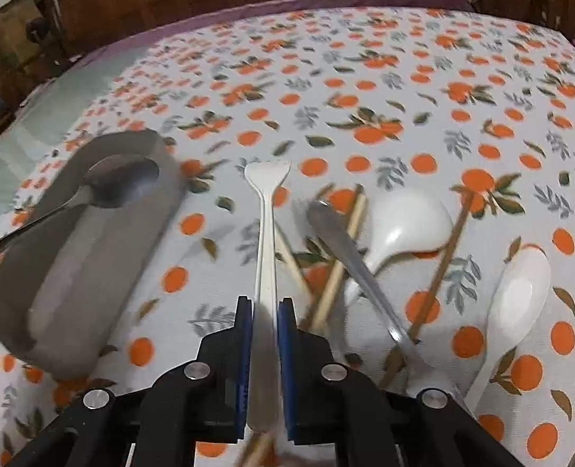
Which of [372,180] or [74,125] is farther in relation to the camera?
[74,125]

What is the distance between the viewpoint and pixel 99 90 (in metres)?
0.528

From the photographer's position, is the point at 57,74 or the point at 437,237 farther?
the point at 57,74

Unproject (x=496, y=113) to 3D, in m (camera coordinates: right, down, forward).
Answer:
(0.204, -0.114, 0.251)

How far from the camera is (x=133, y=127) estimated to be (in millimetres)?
377

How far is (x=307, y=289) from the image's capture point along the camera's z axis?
192 mm

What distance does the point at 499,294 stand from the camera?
16.0 cm

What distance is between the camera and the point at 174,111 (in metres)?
0.371

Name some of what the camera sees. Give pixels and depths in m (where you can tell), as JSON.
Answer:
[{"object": "worktop", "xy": [504, 95], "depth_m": 0.264}, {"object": "grey metal tray", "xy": [56, 295]}, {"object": "large white ladle-shaped spoon", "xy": [409, 226], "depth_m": 0.185}, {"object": "brown chopstick", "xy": [446, 258], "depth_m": 0.185}, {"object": "metal spoon", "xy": [351, 258], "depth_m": 0.186}]

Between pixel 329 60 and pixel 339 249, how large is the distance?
283 millimetres

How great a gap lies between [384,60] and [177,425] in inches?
15.71

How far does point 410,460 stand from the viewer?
0.061 meters

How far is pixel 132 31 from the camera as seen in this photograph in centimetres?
127.6

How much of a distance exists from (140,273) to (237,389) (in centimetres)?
18.4

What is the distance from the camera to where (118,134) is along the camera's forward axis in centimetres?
26.8

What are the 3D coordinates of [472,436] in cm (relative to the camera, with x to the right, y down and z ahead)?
(4.3, 4.6, 5.4)

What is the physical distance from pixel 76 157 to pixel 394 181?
296 mm

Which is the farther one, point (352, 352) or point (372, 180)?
point (372, 180)
